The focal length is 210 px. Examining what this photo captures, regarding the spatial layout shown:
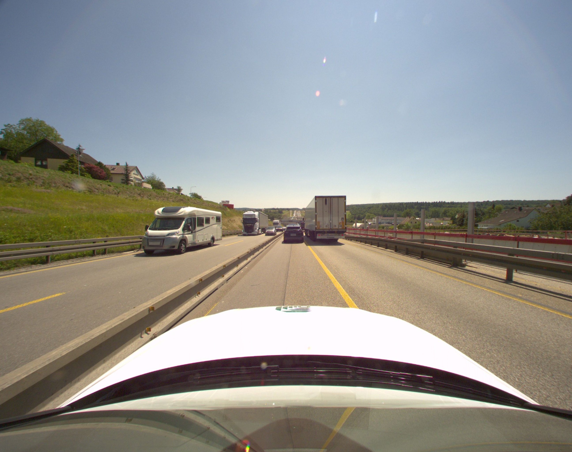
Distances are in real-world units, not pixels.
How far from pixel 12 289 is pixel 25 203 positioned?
23.7 metres

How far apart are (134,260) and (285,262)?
22.9ft

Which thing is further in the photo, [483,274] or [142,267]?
[142,267]

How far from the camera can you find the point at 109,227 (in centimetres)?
1730

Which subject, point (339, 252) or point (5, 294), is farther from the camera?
point (339, 252)

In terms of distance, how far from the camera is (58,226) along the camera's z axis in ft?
43.9

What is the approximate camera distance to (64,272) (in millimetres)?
7149

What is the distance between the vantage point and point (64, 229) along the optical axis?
536 inches

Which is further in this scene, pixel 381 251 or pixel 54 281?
pixel 381 251

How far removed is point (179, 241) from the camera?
11.9m

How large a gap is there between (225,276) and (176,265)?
348 cm

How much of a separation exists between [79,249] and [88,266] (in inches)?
99.2

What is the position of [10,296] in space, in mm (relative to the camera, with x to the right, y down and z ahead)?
(-6223, 1573, 4771)

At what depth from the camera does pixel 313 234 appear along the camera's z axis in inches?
792

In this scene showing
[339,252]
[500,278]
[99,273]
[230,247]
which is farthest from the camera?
[230,247]

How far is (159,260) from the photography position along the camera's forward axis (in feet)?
31.4

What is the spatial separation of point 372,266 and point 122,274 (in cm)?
841

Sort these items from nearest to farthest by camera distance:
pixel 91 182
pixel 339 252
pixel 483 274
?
1. pixel 483 274
2. pixel 339 252
3. pixel 91 182

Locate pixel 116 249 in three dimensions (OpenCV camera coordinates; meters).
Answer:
(-10.36, 1.45, 12.77)

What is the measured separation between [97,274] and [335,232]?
15708mm

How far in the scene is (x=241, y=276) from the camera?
6.56 metres

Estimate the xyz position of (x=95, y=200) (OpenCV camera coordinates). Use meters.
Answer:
(-28.21, -3.45, 31.11)

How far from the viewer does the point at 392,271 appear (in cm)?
698
